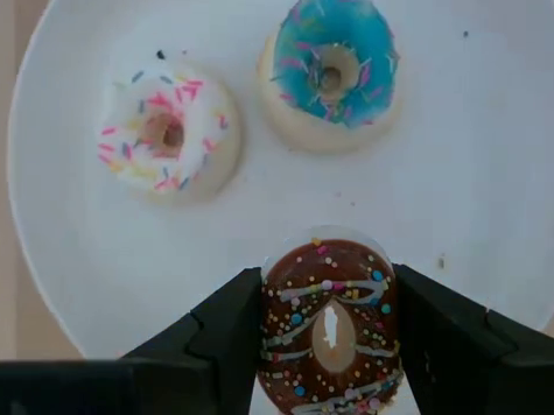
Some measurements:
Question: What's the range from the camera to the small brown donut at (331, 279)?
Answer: roughly 86 millimetres

